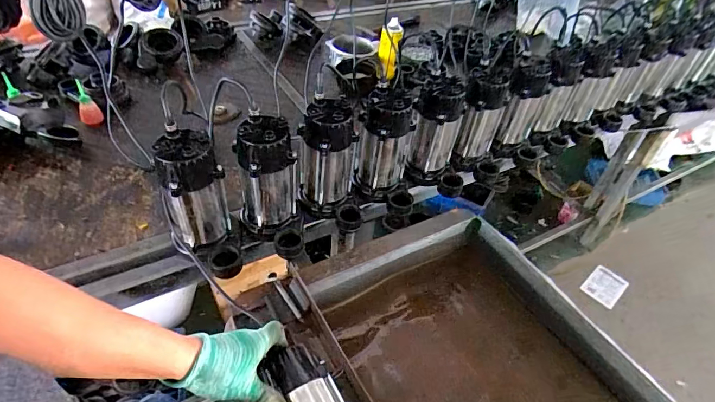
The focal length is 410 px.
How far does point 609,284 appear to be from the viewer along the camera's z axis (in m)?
1.75

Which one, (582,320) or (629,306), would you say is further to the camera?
(629,306)

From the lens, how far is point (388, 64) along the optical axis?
51.42 inches

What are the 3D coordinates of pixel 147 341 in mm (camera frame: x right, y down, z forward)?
(-213, 143, 419)

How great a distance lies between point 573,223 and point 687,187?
102.9 centimetres

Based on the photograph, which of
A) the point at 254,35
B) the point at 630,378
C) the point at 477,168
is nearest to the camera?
the point at 630,378

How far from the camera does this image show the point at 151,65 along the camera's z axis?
1.23m

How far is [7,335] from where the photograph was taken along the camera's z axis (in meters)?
0.35

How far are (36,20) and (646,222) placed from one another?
249.8 centimetres

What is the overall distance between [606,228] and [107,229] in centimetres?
207.2

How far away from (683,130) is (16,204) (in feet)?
8.80

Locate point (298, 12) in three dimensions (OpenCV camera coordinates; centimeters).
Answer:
(-21.1, -67.0, 146.5)

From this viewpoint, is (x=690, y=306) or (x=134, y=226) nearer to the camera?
(x=134, y=226)

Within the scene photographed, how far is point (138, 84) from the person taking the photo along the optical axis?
3.746 feet

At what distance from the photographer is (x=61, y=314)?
0.38m

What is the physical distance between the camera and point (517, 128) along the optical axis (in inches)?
40.28

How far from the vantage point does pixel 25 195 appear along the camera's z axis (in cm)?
83.2

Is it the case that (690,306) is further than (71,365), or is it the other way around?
(690,306)

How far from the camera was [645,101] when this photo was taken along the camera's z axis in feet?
4.25

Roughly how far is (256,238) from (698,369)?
1818 millimetres

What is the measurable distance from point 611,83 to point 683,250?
132.1 cm

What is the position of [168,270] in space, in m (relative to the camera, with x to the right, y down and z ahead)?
(-0.338, 0.124, 0.737)

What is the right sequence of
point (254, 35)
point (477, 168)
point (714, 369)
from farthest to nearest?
1. point (714, 369)
2. point (254, 35)
3. point (477, 168)
